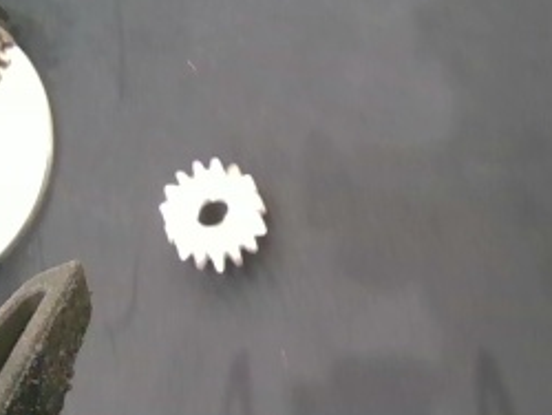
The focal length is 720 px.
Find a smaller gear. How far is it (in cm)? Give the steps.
Position in the image: (213, 208)
Opposite edges: (192, 169), (236, 265)
Size in pixels = √((236 - 192)² + (265 - 169)²) = 106 px
Physical size ≈ 4.4 cm
Depth = focal length × physical size / size in pixels = 720 × 4.4 / 106 = 29.9 cm
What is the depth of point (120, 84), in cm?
32.7
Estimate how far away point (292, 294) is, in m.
0.317
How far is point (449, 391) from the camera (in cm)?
30.9
